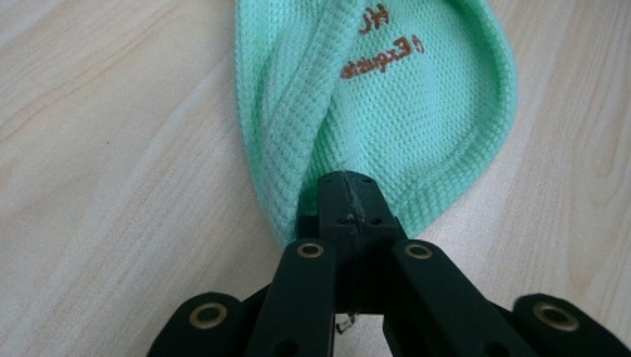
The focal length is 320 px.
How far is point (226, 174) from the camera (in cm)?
11.2
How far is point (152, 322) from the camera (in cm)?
9.6
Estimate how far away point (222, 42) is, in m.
0.127
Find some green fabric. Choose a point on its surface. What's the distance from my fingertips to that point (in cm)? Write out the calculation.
Where the fingertips would meet: pixel (343, 200), depth ≈ 11.4 cm
Green fabric: pixel (384, 101), depth ≈ 10.8 cm
Forward = object depth − fingertip depth = 10.8 − 11.4 = -0.6 cm
Right of the fingertips ≈ 1.3 cm
Down from the fingertips ≈ -3.3 cm
Straight-line distance = √(forward² + right² + down²) = √((-0.6)² + 1.3² + (-3.3)²) = 3.6 cm
